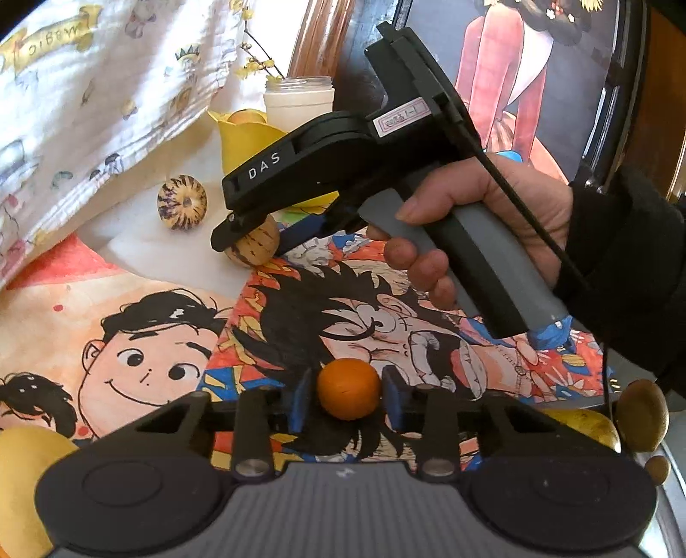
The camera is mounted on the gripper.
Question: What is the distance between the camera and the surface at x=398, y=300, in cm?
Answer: About 26.2 cm.

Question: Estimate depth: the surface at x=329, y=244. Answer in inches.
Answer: About 11.8 in.

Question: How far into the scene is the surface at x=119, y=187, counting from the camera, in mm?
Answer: About 209 mm.

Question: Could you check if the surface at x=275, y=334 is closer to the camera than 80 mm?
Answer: No.

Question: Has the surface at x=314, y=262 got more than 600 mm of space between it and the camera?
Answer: No.

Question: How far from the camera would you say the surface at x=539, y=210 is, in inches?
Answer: About 5.2 in.

